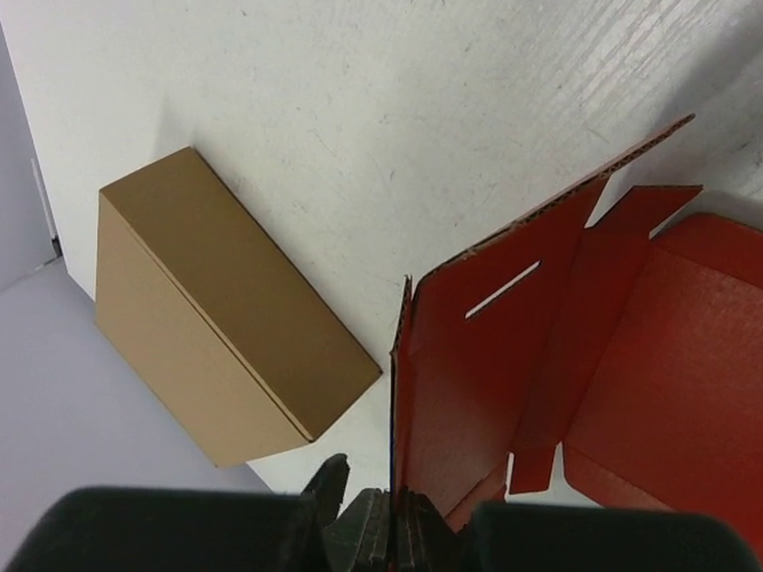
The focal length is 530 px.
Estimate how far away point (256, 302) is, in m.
0.288
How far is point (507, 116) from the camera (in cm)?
16.4
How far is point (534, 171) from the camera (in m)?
0.169
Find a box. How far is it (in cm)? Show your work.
Pixel: (204, 306)
Opposite edges: (104, 188), (315, 437)
Span in the image = √((315 - 104)² + (437 - 188)²) = 326 px
Physical span ≈ 17.3 cm
Distance from the camera = focal length · physical span / span in the image = 530 · 17.3 / 326 = 28.1 cm
